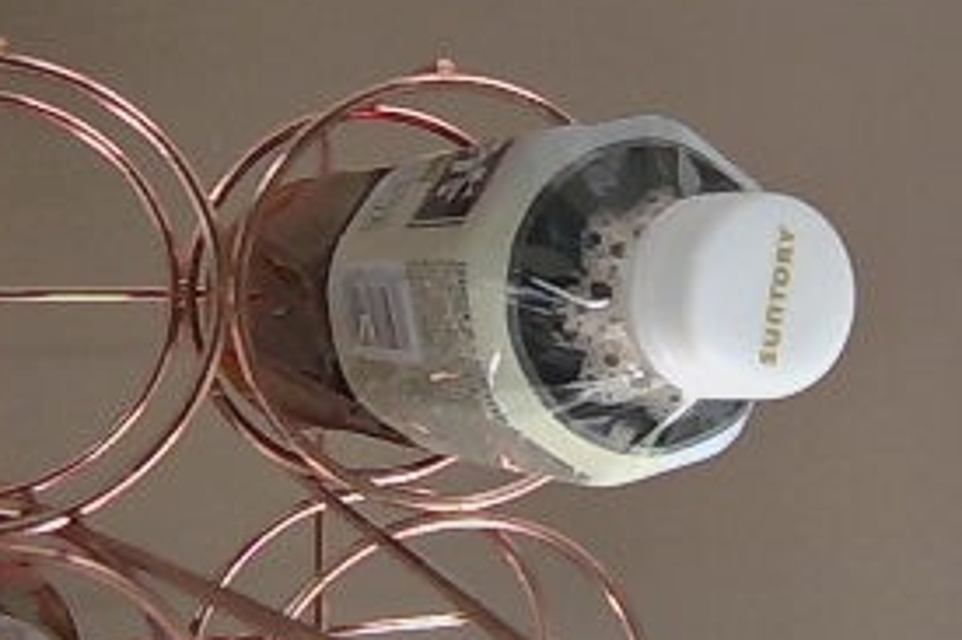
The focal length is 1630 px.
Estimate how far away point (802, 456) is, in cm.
58.7
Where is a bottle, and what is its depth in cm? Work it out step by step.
Position in the image: (568, 302)
Edge pixels: (513, 143), (582, 482)
Span in the image = sqrt((582 - 513)^2 + (482 - 143)^2) = 346 px
True span ≈ 5.9 cm
Depth = focal length * true span / span in the image = 1630 * 5.9 / 346 = 27.8 cm
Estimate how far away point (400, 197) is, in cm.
31.2
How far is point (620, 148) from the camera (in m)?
0.27
